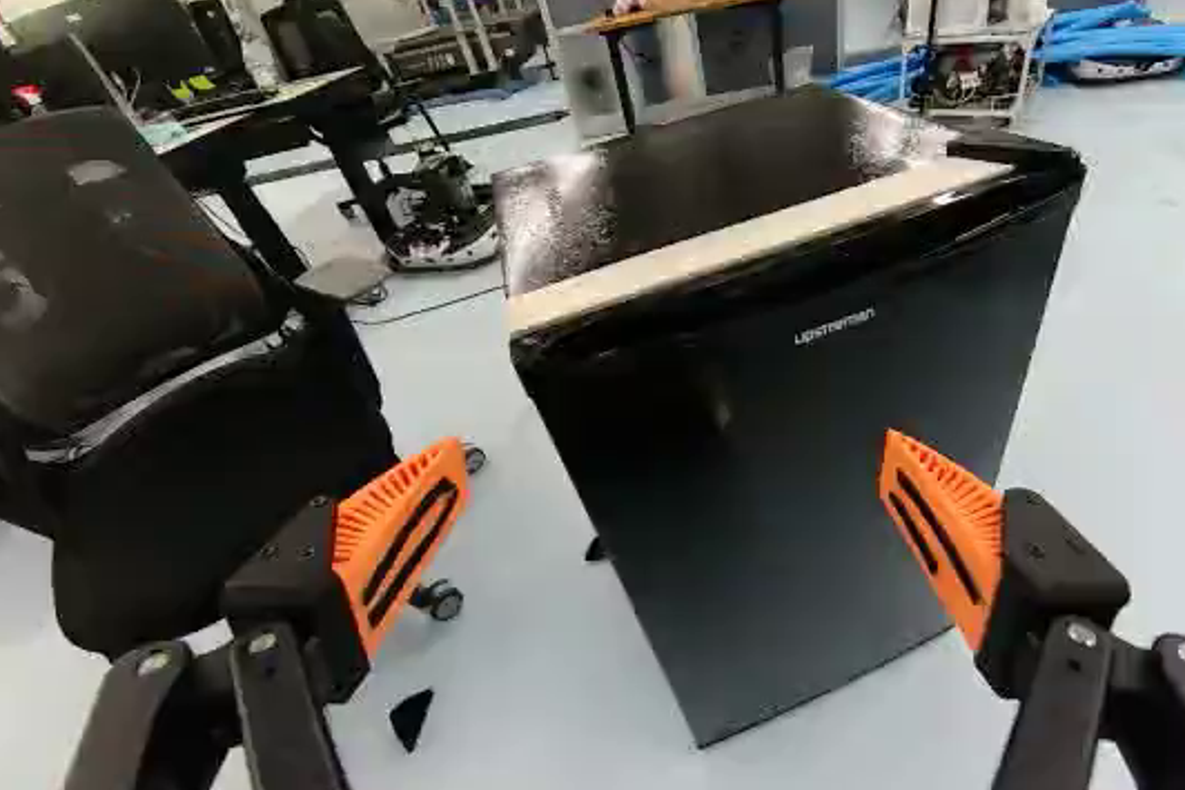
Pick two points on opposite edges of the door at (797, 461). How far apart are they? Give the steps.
Actual size ≈ 45.0 cm
Edge pixels: (606, 548), (1030, 356)
Apparent size = sqrt((1030 - 606)^2 + (548 - 356)^2) = 465 px
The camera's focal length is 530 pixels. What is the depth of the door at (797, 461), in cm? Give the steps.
Distance = focal length * actual size / apparent size = 530 * 45.0 / 465 = 51.3 cm
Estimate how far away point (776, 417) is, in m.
0.449
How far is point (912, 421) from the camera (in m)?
0.516
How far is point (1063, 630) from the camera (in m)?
0.107
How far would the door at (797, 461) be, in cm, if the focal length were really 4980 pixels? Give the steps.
Distance = focal length * actual size / apparent size = 4980 * 45.0 / 465 = 481.9 cm
